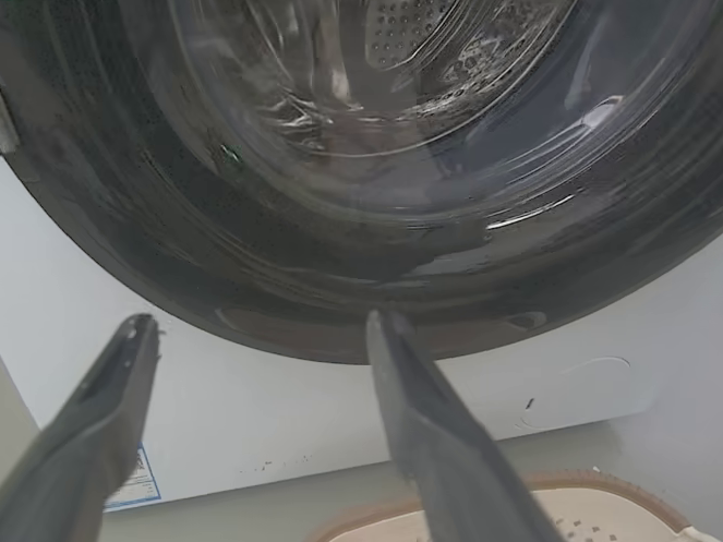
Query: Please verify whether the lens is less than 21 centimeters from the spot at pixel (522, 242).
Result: No
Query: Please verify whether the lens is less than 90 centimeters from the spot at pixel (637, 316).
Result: Yes
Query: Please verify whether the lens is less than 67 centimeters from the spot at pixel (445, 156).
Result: Yes
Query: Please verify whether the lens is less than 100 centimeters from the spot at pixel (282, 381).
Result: Yes
